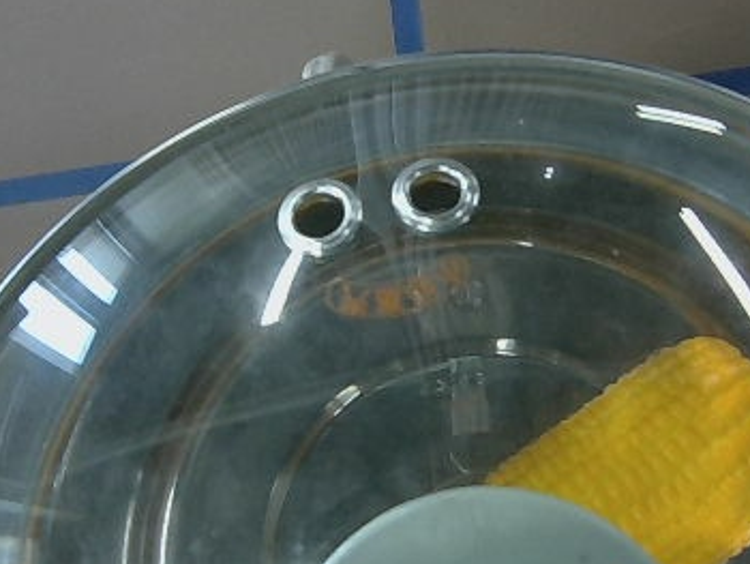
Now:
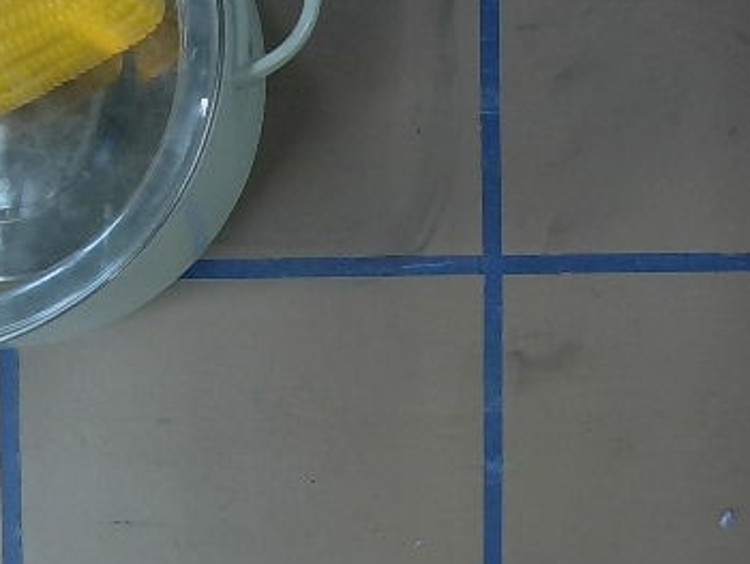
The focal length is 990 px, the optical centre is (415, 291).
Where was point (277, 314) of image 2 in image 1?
out of view
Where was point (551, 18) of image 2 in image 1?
out of view
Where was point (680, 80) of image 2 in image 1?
out of view
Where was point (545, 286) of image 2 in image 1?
out of view
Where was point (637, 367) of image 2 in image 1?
out of view
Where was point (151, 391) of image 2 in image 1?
out of view
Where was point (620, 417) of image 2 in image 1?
out of view
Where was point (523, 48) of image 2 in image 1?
out of view
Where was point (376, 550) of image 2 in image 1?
out of view
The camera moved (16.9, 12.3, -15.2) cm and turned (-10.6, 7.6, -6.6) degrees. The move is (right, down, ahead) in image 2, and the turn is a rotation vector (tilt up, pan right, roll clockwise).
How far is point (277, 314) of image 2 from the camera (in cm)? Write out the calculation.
Same point in image 1: out of view, so can't triangulate
Estimated depth: about 49.7 cm
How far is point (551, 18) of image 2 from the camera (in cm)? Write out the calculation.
Same point in image 1: out of view, so can't triangulate
Estimated depth: about 49.5 cm
